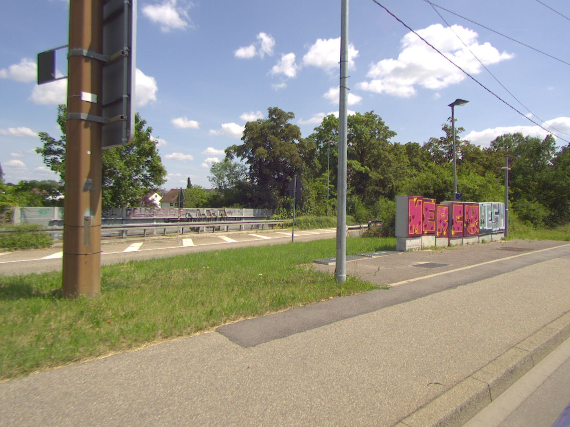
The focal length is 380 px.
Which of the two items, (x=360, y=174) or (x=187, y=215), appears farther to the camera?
(x=360, y=174)

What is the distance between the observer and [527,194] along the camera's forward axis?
40.1 m

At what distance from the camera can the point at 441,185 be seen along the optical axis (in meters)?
17.5

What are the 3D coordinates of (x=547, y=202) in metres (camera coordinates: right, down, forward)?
(28.01, -1.11, 40.74)

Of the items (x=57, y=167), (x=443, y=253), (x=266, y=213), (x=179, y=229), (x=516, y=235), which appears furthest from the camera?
(x=266, y=213)

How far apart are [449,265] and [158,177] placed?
19277 mm

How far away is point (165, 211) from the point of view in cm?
2386

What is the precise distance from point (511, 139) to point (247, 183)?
59141mm

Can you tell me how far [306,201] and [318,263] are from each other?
2840 cm

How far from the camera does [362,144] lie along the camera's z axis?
51.1m

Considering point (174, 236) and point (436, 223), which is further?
point (174, 236)

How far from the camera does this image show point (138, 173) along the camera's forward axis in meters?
22.3

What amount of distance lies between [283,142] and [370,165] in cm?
1979

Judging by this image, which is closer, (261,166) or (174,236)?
(174,236)

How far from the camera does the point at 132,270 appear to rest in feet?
27.1

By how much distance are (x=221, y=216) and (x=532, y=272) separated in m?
22.2

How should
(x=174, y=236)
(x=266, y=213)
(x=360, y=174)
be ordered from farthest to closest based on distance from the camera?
(x=360, y=174)
(x=266, y=213)
(x=174, y=236)

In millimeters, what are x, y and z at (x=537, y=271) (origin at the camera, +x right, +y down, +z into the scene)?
(5028, 1107, 7621)

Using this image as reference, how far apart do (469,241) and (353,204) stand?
1230 inches

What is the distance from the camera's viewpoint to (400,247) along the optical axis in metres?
10.5

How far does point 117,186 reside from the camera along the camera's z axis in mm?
21212

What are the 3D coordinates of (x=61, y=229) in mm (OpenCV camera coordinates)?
(-10486, 701, 17909)

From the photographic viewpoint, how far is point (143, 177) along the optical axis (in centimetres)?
2243
